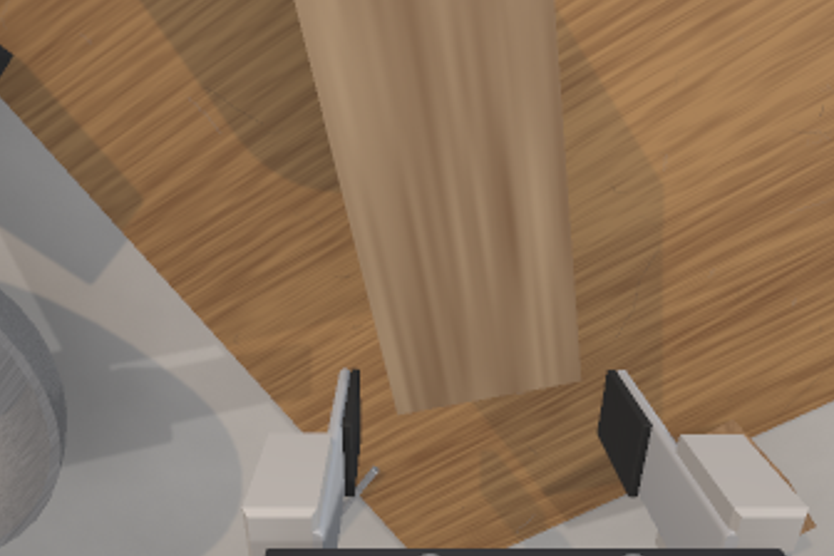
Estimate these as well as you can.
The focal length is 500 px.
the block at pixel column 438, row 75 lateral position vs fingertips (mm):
left: 15
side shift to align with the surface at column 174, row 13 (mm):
left: 86
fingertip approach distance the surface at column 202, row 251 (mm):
43
